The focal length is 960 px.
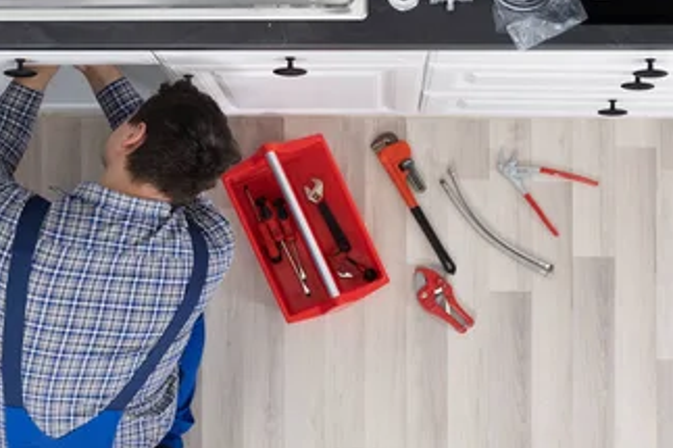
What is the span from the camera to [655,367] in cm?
256

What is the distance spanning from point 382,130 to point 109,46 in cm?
103

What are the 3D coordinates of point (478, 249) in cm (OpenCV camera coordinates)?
(37, 6, 253)

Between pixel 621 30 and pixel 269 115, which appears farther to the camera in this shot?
pixel 269 115

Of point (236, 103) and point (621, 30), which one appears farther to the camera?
point (236, 103)

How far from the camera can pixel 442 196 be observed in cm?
252

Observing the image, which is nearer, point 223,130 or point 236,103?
point 223,130

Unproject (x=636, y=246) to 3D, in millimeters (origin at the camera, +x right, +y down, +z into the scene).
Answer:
(789, 59, 2547)

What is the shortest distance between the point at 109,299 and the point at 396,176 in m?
0.97

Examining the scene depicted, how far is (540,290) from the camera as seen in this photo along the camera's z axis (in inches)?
100

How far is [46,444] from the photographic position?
2006 millimetres

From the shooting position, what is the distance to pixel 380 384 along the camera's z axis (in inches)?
101

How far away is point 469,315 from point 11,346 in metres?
1.21

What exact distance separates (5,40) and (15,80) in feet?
0.96

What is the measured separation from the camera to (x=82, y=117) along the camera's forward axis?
2.52 m

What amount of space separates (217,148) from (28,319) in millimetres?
466

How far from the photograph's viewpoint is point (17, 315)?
5.75 ft

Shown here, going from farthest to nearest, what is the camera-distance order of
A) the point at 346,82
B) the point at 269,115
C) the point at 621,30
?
the point at 269,115
the point at 346,82
the point at 621,30

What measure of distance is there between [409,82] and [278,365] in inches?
36.4

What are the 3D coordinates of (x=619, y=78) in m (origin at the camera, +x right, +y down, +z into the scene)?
(0.56, -0.29, 1.89)

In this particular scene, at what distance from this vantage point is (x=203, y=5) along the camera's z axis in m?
1.61

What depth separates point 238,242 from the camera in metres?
2.54

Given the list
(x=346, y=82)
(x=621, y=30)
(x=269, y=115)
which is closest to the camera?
(x=621, y=30)
